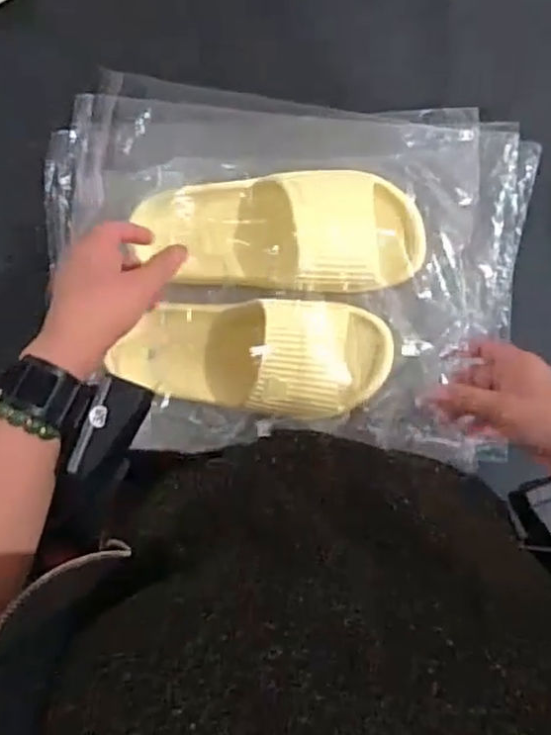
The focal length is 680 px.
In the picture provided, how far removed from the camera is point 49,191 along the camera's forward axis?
0.61 metres

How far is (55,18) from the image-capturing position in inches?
23.95

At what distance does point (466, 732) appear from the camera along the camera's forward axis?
9.16 inches

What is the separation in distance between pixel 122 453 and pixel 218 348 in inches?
6.77

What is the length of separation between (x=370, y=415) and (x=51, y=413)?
254 mm

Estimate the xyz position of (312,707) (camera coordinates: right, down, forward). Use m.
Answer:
(0.012, 0.115, 0.233)

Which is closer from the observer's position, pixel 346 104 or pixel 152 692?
pixel 152 692

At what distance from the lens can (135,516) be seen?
41.3 centimetres

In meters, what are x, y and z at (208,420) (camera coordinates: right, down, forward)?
(-0.061, 0.048, 0.612)

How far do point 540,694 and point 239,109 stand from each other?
526mm

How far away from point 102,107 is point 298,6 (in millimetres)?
207

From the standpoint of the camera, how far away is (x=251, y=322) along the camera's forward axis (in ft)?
1.84

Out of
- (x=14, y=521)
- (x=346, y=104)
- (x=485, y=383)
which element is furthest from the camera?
(x=346, y=104)

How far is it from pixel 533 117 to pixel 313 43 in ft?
0.69

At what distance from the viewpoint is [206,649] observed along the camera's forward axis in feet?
0.82

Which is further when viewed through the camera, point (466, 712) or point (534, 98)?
point (534, 98)

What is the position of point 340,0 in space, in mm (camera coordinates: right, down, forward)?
(60, -339, 626)

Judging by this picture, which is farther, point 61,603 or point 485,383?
point 485,383

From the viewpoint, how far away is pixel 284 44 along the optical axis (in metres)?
0.64

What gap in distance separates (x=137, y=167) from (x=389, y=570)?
0.43 metres

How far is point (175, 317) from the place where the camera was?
608 millimetres

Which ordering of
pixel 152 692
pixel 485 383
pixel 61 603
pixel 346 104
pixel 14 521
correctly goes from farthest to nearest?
1. pixel 346 104
2. pixel 485 383
3. pixel 14 521
4. pixel 61 603
5. pixel 152 692

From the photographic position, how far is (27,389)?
434 mm
